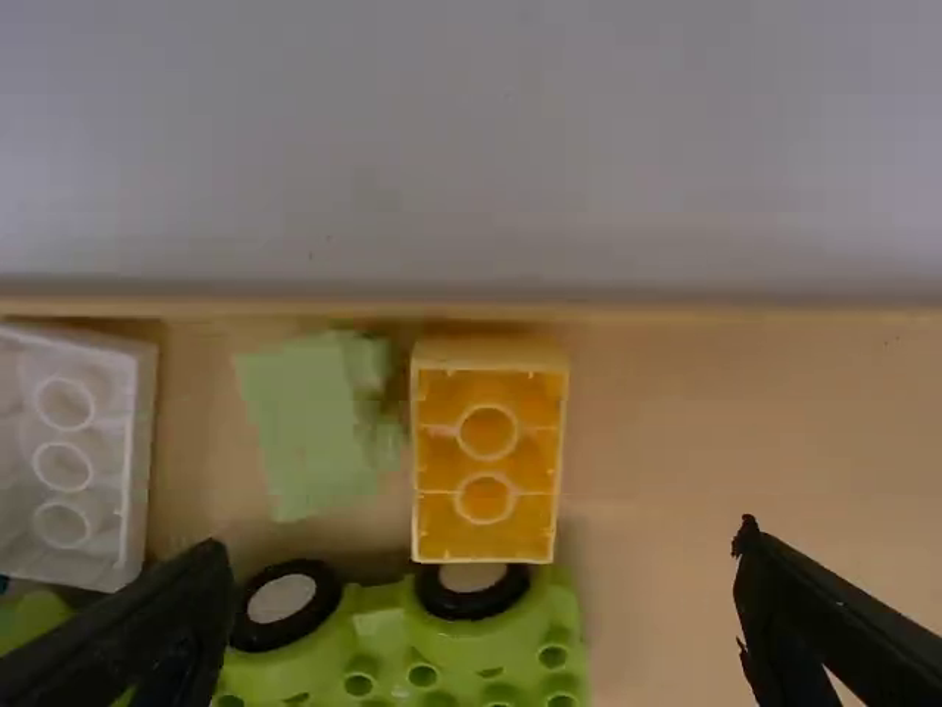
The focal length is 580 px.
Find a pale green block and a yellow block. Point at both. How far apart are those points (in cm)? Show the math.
Pale green block: pixel (311, 420), depth ≈ 12.9 cm
Yellow block: pixel (486, 449), depth ≈ 12.5 cm
Difference in the image plane ≈ 4.0 cm
Depth difference = 12.9 - 12.5 = 0.4 cm
Distance = √(difference in the image plane² + depth difference²) = √(4.0² + 0.4²) = 4.0 cm
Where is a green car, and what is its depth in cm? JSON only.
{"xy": [429, 654], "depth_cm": 13.8}
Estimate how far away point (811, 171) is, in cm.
13.4
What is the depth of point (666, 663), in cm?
17.3
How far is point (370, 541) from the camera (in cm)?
15.2
